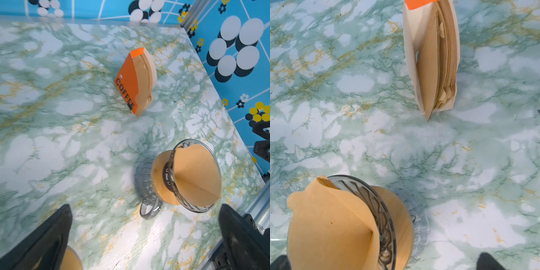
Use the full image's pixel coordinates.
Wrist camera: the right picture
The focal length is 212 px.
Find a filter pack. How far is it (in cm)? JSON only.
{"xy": [433, 54], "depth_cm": 29.2}
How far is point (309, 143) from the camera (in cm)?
43.7
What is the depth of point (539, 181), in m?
0.280
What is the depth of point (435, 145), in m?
0.340
